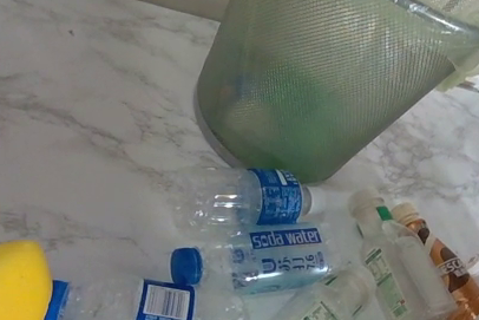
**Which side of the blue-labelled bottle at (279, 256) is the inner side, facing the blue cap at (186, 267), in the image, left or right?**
left

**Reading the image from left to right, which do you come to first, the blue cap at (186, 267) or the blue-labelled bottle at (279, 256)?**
the blue cap

